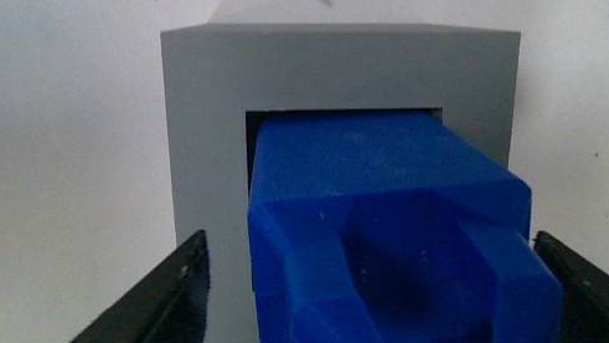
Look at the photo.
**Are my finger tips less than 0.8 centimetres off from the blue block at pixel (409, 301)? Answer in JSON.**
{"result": false}

